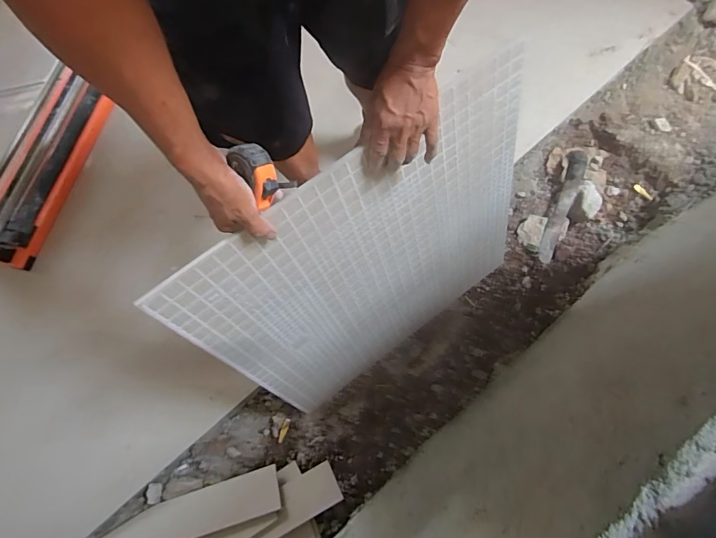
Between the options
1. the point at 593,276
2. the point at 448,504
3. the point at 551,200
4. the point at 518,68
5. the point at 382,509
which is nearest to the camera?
the point at 448,504

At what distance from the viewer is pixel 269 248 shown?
53.7 centimetres

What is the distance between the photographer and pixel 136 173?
42.65 inches

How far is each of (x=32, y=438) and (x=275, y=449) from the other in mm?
505

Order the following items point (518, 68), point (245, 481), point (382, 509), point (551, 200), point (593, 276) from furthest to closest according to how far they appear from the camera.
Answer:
point (551, 200) → point (593, 276) → point (245, 481) → point (382, 509) → point (518, 68)

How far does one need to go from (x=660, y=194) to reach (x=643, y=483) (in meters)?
1.11

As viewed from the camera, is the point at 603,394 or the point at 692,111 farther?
the point at 692,111

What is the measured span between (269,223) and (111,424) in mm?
717

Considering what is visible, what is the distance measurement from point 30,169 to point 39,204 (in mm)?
93

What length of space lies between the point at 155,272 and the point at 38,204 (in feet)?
1.12

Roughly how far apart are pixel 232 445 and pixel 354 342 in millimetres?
358

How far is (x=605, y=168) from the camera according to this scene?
117.4 cm

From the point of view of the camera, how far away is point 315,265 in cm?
61.1

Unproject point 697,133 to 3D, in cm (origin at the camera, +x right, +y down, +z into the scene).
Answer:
(90.1, -36.0, 112.8)

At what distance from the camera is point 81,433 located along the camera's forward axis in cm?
90.5

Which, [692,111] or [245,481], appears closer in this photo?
[245,481]

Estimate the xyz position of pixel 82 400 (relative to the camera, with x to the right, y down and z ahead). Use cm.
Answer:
(-60.2, 28.7, 92.8)

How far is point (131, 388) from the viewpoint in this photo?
0.95 meters

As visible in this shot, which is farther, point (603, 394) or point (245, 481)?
point (245, 481)

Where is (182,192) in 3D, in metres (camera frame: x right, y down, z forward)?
(-0.439, -0.192, 1.064)

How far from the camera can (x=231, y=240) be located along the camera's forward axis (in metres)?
0.49

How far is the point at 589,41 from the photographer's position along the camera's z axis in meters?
1.19

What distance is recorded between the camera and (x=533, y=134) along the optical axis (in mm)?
1103
